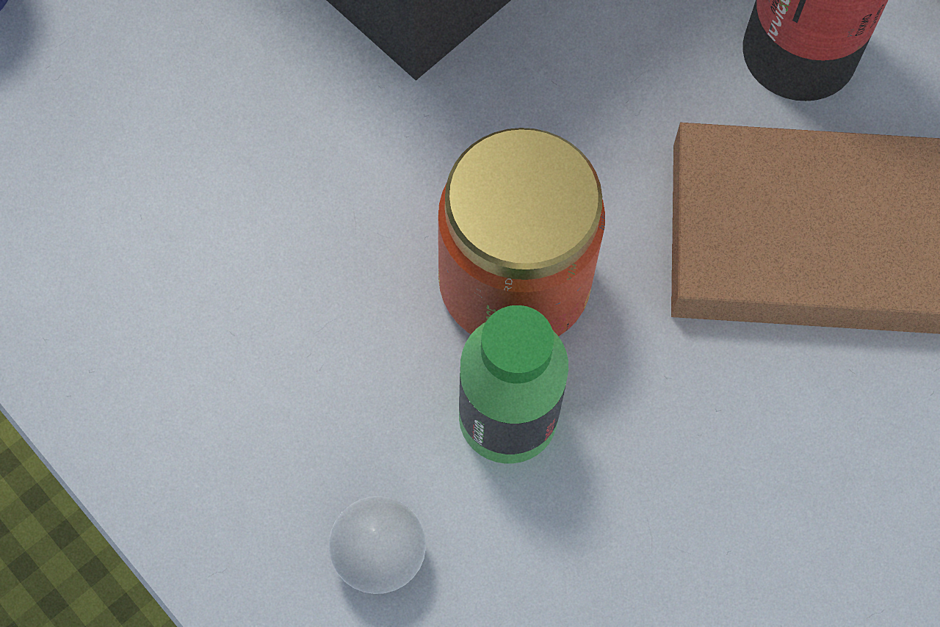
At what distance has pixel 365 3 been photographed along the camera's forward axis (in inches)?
31.24

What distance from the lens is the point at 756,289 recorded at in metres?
0.745

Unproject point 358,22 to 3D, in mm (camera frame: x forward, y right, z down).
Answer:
(818, -57, -150)

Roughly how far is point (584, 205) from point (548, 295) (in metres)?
0.044

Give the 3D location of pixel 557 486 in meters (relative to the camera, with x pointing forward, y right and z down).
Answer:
(0.734, 0.040, 0.080)

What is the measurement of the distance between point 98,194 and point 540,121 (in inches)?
8.85

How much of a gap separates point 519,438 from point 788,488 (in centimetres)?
13.2

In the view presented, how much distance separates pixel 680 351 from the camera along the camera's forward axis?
0.761 metres

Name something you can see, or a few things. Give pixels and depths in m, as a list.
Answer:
- jar [519, 228]: 0.679 m
- ball [377, 545]: 0.679 m

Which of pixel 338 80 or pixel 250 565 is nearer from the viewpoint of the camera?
pixel 250 565

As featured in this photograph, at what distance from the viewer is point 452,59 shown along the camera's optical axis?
819mm

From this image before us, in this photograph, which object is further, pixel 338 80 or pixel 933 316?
pixel 338 80

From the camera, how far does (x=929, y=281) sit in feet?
2.456

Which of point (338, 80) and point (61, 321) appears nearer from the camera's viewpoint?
point (61, 321)

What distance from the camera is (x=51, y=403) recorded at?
0.745 m

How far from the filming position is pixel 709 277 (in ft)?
2.452

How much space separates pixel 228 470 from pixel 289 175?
154 millimetres

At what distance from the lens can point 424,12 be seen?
76.3 centimetres
